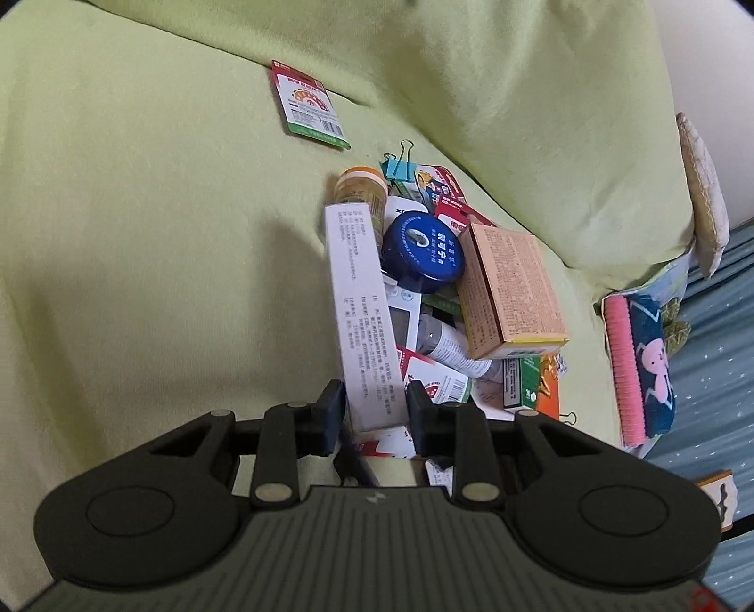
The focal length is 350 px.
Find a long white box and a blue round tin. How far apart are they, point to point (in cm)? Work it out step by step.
Long white box: pixel (361, 301), depth ≈ 16.5 cm
Blue round tin: pixel (422, 252), depth ≈ 26.0 cm
Difference in the image plane ≈ 5.6 cm
Depth difference = 26.0 - 16.5 = 9.5 cm
Distance = √(difference in the image plane² + depth difference²) = √(5.6² + 9.5²) = 11.0 cm
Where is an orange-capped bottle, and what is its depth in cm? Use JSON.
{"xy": [361, 188], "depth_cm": 27.6}
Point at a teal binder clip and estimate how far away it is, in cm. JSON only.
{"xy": [398, 167], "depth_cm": 40.1}
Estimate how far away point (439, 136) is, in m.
0.504
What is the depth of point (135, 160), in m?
0.174
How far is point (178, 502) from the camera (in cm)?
5.1
